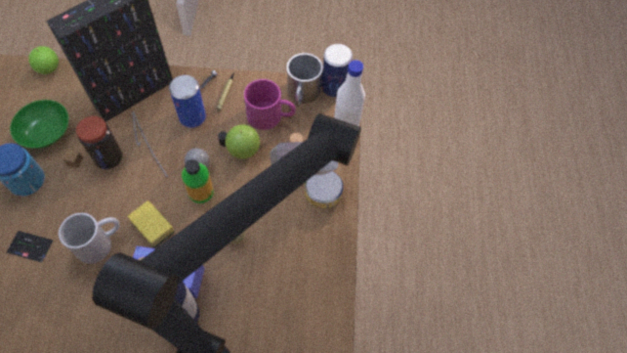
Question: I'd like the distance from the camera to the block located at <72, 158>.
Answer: In this image, the depth of the block located at <72, 158> is roughly 1164 mm.

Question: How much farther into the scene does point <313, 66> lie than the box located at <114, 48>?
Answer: The range offset of point <313, 66> beyond the box located at <114, 48> is 184 mm.

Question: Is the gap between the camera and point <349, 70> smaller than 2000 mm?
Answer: yes

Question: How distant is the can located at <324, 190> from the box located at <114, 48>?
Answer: In the real scene, the box located at <114, 48> and the can located at <324, 190> are separated by 546 mm, point to point.

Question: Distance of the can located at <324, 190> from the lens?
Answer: The distance from the camera to the can located at <324, 190> comes out to 1144 mm.

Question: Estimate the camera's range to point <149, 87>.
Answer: The camera sees point <149, 87> at a depth of 1267 mm.

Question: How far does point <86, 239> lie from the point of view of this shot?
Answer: Point <86, 239> has a depth from the camera of 1099 mm.

